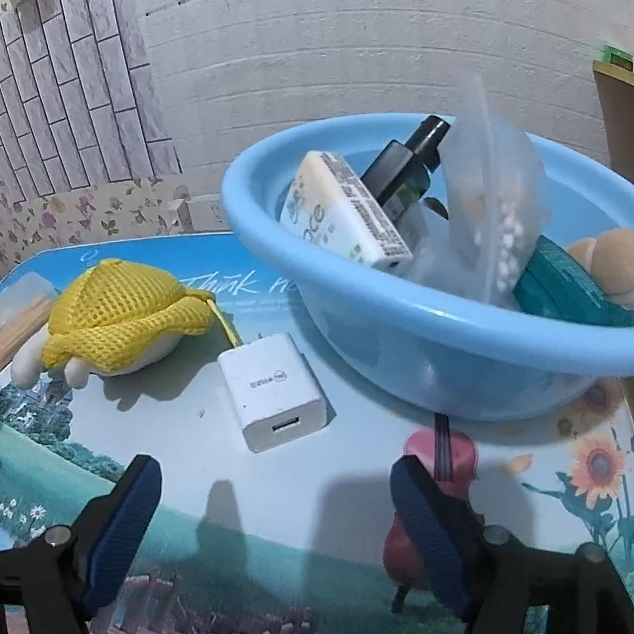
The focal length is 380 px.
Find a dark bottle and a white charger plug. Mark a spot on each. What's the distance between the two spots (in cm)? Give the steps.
Dark bottle: at (397, 179), depth ≈ 16.6 cm
White charger plug: at (279, 400), depth ≈ 15.8 cm
Offset across the image ≈ 12.3 cm
Depth offset = 16.6 - 15.8 = 0.8 cm
Total distance = √(offset across the image² + depth offset²) = √(12.3² + 0.8²) = 12.3 cm
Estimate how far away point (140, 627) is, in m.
0.12
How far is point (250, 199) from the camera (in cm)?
13.5
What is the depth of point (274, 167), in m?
0.19
